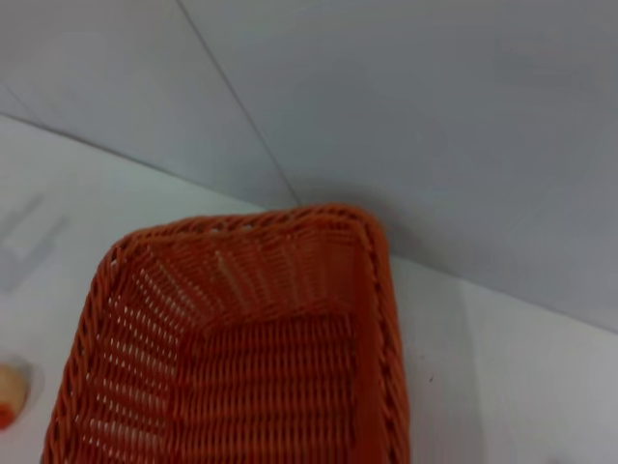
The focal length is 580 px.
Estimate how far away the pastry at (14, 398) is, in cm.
46.4
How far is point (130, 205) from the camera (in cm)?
55.1
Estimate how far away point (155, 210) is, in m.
0.537
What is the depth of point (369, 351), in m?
0.328
